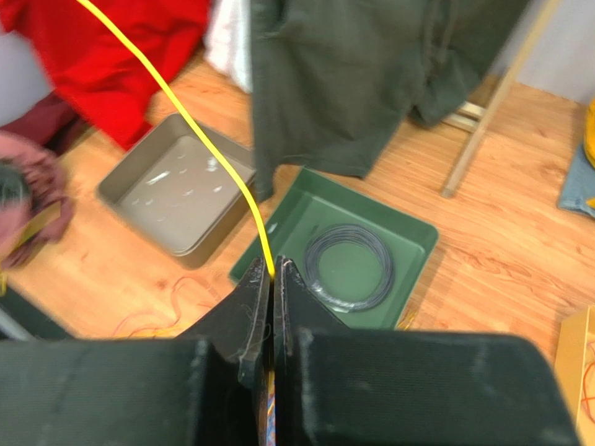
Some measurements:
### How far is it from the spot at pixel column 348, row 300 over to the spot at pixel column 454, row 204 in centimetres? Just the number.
21.3

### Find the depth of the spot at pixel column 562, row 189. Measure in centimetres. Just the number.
58.8

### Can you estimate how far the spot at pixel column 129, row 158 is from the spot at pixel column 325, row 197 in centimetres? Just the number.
29.7

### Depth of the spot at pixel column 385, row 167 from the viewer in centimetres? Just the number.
61.8

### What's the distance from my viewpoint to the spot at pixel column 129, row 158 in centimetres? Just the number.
58.0

